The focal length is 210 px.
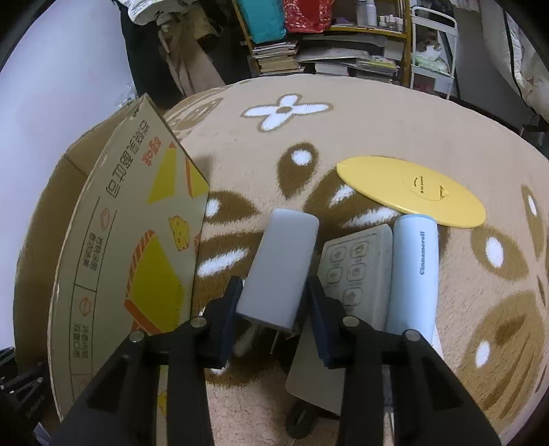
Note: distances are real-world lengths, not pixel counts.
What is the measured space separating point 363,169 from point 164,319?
0.608 ft

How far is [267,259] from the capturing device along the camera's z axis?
110mm

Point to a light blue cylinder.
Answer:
(413, 271)

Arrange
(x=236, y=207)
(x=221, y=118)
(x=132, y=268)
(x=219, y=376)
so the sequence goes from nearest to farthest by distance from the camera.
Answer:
(x=132, y=268)
(x=219, y=376)
(x=236, y=207)
(x=221, y=118)

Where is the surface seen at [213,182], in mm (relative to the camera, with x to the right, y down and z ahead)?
(-59, -44, 196)

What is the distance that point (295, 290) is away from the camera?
10.1 cm

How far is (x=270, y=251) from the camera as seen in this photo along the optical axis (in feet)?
0.37

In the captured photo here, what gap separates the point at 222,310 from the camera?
3.39 inches

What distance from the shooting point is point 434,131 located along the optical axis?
0.570 feet

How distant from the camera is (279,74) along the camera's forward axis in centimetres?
77.4

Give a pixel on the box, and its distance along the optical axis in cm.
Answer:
[130, 240], 9.4 cm

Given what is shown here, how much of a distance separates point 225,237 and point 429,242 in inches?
5.63

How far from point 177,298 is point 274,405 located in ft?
0.33

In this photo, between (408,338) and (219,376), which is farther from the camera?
(219,376)

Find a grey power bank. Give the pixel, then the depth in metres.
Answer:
[281, 268], 0.107 metres

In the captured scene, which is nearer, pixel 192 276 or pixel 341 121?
pixel 192 276

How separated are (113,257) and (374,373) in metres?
0.12

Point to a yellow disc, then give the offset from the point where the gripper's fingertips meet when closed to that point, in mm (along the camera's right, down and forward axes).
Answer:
(412, 190), offset (106, -65, 9)

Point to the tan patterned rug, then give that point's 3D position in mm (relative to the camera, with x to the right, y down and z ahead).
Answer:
(377,120), at (115, -119, 194)

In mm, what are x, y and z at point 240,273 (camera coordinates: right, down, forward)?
(-25, 34, 150)

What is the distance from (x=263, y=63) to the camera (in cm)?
72.6

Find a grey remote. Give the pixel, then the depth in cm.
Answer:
(357, 271), 10.6 cm

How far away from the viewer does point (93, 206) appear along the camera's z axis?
6.8 centimetres
